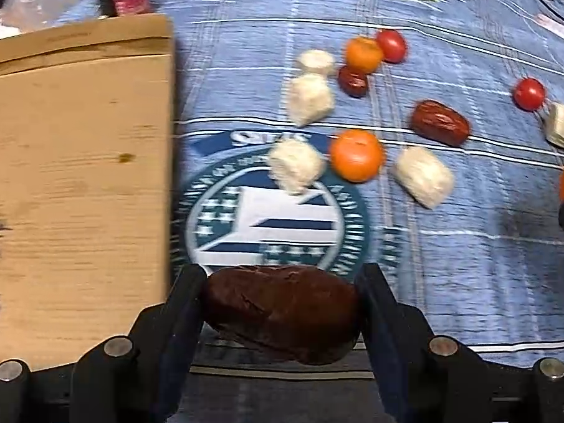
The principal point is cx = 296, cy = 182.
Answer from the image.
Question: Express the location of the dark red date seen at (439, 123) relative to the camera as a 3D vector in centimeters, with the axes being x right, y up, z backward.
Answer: 10.7, 3.4, -24.3

